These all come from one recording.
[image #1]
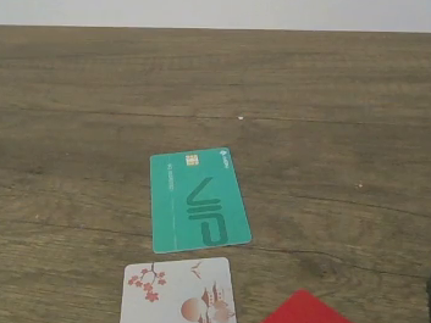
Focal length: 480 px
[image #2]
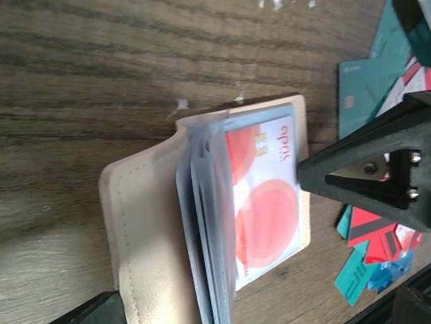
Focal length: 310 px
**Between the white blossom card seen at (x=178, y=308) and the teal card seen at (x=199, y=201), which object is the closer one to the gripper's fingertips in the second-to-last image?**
the white blossom card

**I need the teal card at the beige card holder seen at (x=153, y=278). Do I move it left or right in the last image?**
left

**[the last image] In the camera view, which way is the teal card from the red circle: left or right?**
right

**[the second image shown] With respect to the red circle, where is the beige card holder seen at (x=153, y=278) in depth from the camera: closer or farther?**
closer

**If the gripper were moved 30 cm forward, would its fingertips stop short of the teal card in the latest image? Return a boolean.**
false

